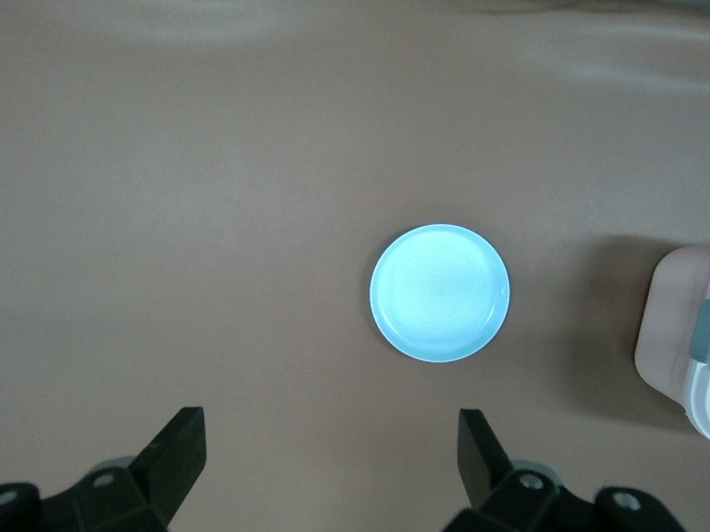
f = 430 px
To line the hand up with the light blue plate at (439, 288), how far left or right, and how far up or down? Give it in centimetres.
Right: 12.0 cm and up: 0.1 cm.
